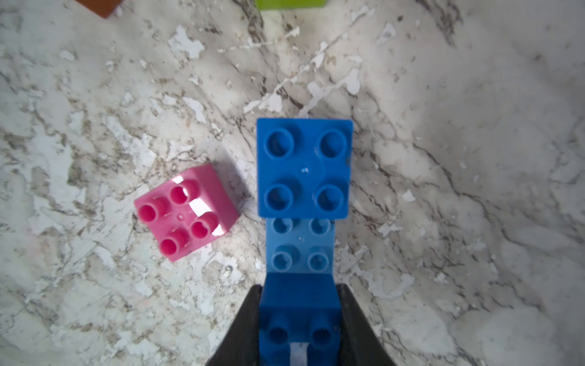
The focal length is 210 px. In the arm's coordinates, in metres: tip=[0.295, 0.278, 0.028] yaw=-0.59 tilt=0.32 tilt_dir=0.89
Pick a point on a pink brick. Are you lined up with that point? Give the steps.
Pink brick: pixel (187, 213)
Where the gripper would land: (295, 299)
Gap right in the picture: about -0.049 m
Gap up in the picture: about 0.037 m
Picture right, in the arm's axes = (cos(yaw), sin(yaw)) = (cos(-0.59), sin(-0.59)) = (0.831, -0.556)
Picture up, in the arm's axes = (-sin(yaw), cos(yaw)) = (0.556, 0.831)
Move = gap right * picture right + gap up * picture up = -0.049 * (0.831, -0.556) + 0.037 * (0.556, 0.831) = (-0.020, 0.058) m
New position = tip + move = (0.295, 0.278) + (-0.020, 0.058) = (0.275, 0.336) m
Length of the move = sqrt((-0.020)^2 + 0.058^2) = 0.061 m
Lined up (within 0.02 m)? 0.061 >= 0.02, so no
